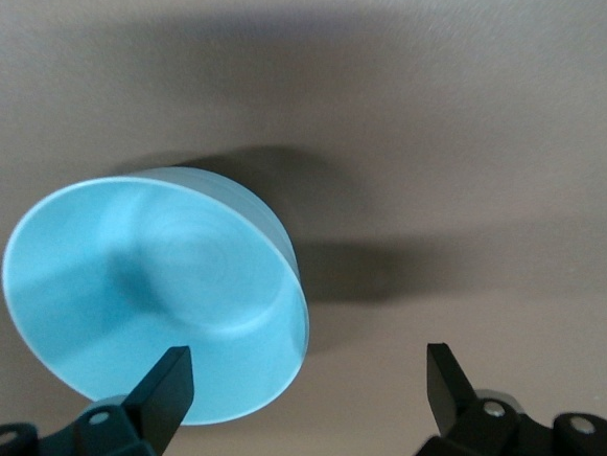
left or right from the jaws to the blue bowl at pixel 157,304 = left
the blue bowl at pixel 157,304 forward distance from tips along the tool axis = 5 centimetres
